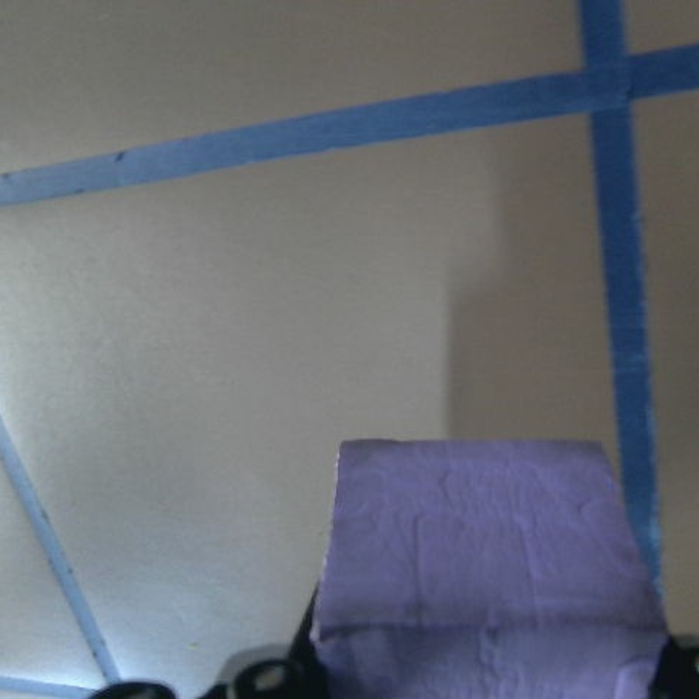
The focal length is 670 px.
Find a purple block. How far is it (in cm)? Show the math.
Position in the image: (484, 575)
Opposite edges: (325, 569), (645, 569)
Size in pixels = 645 - 325 = 320 px
True size ≈ 5.7 cm
Depth = focal length · true size / size in pixels = 670 · 5.7 / 320 = 11.9 cm
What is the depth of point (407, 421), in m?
0.21
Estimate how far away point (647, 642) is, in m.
0.11
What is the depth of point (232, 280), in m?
0.20
